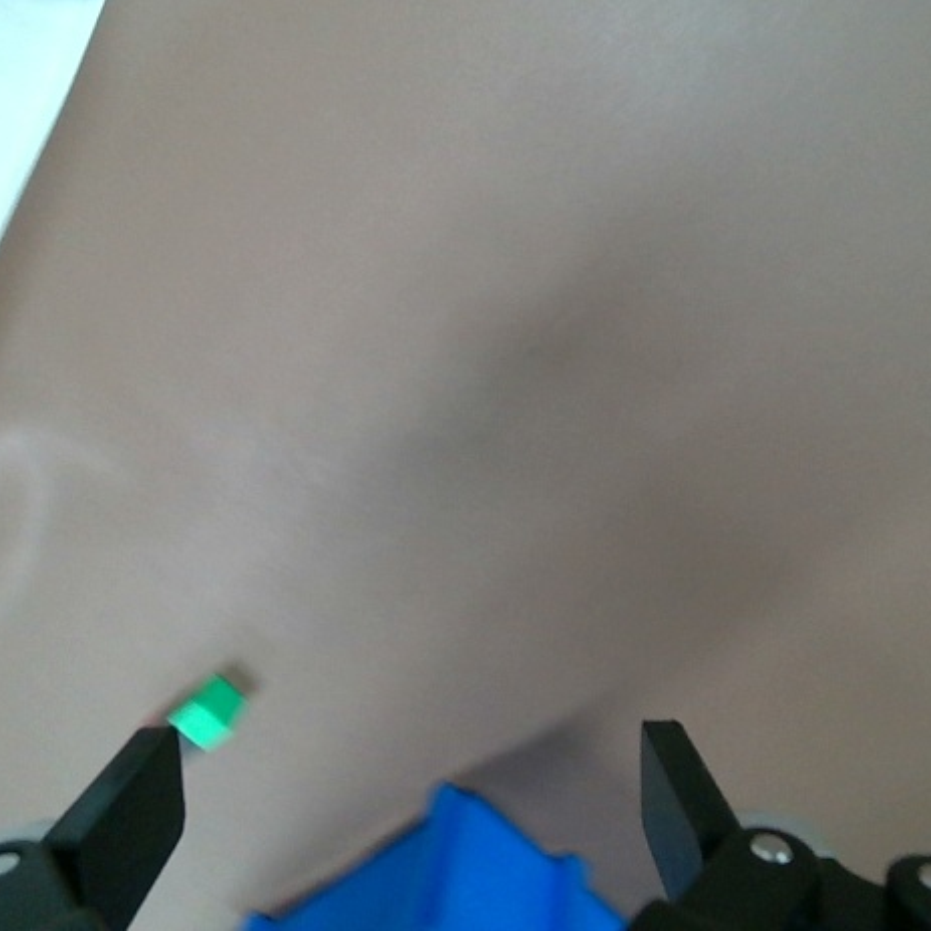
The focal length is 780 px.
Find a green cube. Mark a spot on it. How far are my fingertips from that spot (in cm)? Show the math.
Where the fingertips would meet: pixel (412, 734), depth ≈ 16.4 cm
Green cube: pixel (212, 714), depth ≈ 61.4 cm
Forward = object depth - fingertip depth = 61.4 - 16.4 = 45.0 cm
Right of the fingertips ≈ -18.8 cm
Down from the fingertips ≈ 14.9 cm
Total distance = √(forward² + right² + down²) = √(45.0² + (-18.8)² + 14.9²) = 51.0 cm
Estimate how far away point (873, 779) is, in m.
0.553
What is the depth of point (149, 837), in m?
0.134
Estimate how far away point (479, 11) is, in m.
0.407
